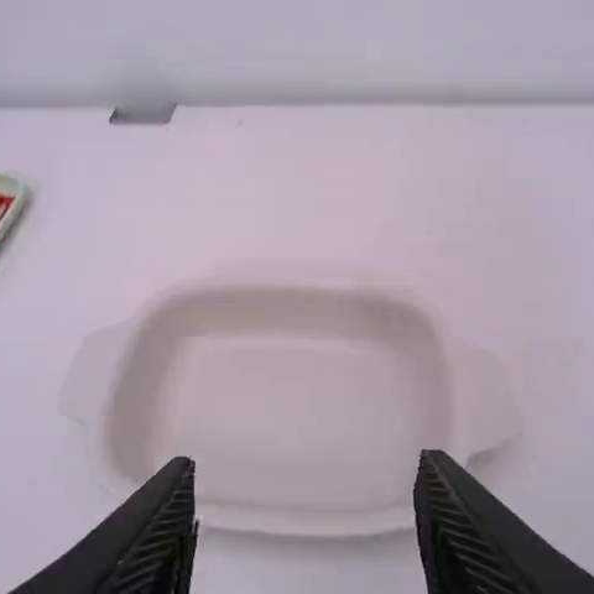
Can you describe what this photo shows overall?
An empty, pale rectangular dish with rounded corners and a handle at each end sits on a white surface. Two dark gripper fingers reach in from the bottom of the view, and part of a pale object with something red on it shows at the left edge. A pale wall or panel runs across the top.

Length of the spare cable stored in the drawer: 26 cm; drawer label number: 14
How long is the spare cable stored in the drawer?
26 cm

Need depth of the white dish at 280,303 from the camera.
31.1 centimetres.

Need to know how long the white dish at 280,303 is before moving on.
25.4 centimetres.

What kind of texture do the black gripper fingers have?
They have a series of ridges or ribs along them.

